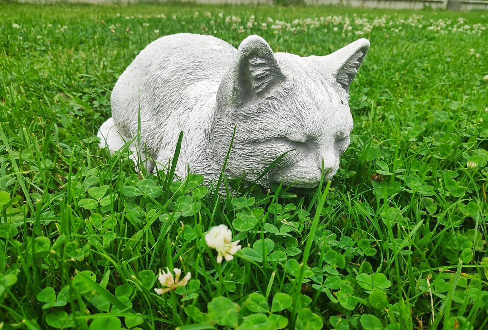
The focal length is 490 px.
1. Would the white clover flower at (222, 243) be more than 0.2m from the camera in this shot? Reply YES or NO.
YES
